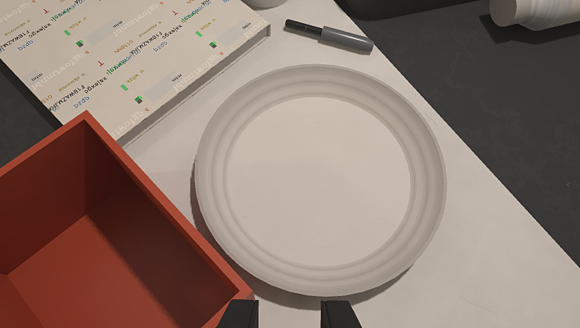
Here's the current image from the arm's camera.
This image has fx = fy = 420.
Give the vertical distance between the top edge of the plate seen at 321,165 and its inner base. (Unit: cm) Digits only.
1.3

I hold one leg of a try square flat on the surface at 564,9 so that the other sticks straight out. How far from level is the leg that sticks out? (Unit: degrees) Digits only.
24

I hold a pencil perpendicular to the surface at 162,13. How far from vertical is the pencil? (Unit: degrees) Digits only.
0

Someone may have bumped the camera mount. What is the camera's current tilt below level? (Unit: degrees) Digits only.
65

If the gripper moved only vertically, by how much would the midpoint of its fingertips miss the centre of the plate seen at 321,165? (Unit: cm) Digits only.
10.3

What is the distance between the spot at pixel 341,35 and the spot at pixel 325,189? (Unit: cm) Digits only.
12.6

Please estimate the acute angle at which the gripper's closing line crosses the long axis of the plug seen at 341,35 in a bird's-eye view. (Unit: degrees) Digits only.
17

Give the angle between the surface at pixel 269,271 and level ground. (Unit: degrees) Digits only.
39

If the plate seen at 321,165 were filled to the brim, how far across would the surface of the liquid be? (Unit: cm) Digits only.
15.7

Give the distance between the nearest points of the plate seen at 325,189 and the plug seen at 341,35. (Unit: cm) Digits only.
3.3

